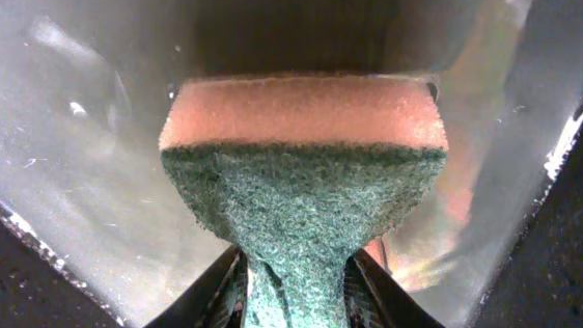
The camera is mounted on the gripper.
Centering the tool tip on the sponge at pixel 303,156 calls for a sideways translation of 0.2cm to the right.
